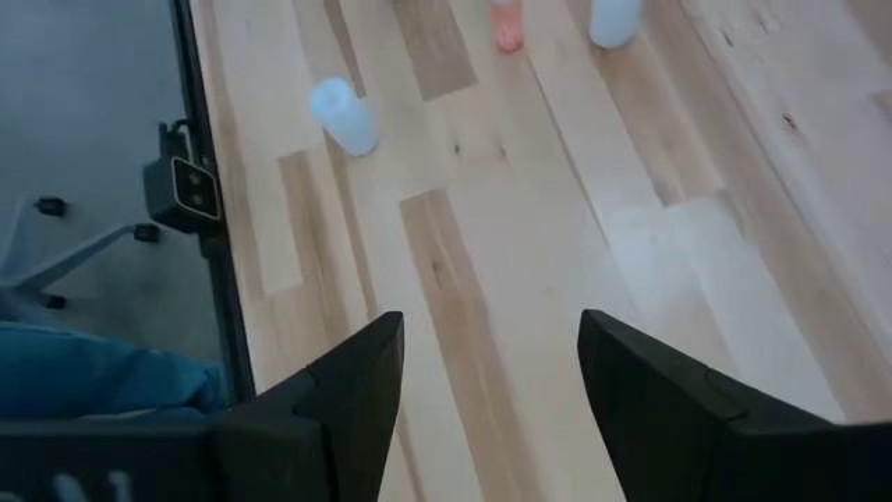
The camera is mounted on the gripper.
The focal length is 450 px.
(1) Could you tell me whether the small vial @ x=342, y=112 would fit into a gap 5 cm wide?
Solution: Yep
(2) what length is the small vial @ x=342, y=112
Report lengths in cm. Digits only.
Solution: 6.3
